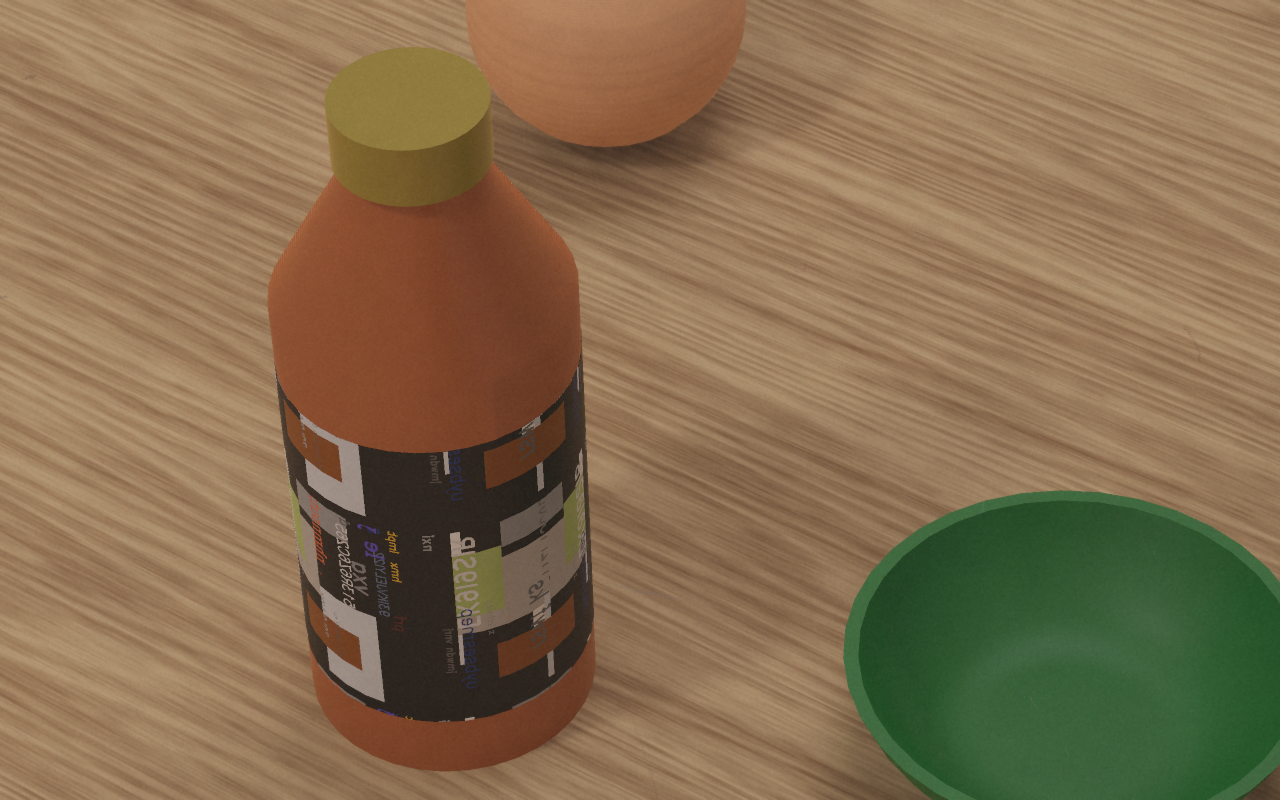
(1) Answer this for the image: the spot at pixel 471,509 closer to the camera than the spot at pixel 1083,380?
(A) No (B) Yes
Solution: (B)
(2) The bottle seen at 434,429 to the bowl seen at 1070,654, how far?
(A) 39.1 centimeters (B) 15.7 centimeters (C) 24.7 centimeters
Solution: (B)
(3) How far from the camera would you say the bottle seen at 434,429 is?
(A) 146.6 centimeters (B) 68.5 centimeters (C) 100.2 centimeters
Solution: (B)
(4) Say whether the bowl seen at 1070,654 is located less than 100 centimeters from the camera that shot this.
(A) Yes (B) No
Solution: (A)
